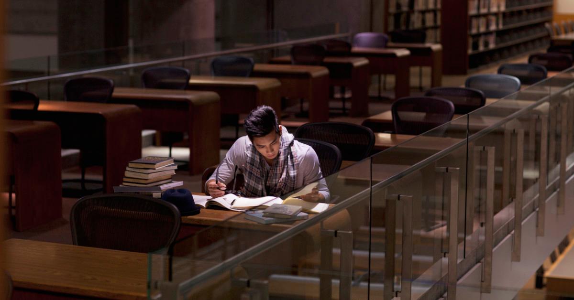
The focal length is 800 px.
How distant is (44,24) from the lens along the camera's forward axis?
32.8ft

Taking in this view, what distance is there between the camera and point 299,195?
284 cm

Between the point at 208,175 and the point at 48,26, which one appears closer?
the point at 208,175

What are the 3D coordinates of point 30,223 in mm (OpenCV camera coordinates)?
(-1882, 540, 5859)

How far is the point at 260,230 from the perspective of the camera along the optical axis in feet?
7.89

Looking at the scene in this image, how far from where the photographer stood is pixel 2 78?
1.09 metres

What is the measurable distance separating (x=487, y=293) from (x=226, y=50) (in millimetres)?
6911

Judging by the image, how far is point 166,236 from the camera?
329 centimetres

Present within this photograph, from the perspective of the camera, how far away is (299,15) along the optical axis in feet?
49.8

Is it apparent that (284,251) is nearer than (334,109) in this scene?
Yes

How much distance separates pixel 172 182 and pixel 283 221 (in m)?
1.79

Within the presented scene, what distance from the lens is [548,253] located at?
670cm

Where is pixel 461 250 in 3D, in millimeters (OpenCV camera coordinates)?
(1039, 598, 4738)

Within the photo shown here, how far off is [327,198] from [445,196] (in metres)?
1.73

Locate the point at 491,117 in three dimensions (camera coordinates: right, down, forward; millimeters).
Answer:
(1218, -193, 4762)

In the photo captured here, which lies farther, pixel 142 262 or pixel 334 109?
pixel 334 109

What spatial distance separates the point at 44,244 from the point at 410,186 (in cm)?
161

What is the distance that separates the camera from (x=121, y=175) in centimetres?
686

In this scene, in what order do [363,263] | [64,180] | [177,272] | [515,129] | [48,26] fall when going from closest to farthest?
1. [177,272]
2. [363,263]
3. [515,129]
4. [64,180]
5. [48,26]

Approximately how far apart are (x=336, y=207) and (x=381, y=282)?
80cm

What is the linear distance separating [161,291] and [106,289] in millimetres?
583

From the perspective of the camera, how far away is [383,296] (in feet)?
11.6

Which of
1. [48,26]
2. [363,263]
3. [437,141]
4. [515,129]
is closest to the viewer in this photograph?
[363,263]
